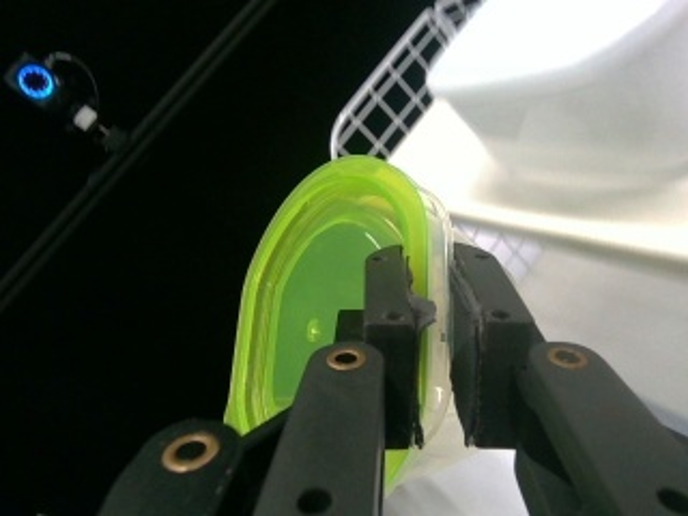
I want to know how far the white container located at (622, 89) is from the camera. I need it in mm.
around 143 millimeters
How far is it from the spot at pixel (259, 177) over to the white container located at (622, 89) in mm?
around 1098 millimeters
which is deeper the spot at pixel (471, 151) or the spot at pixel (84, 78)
the spot at pixel (84, 78)
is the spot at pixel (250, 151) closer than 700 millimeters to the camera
no
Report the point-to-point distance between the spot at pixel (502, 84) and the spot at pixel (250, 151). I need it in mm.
around 1049 millimeters
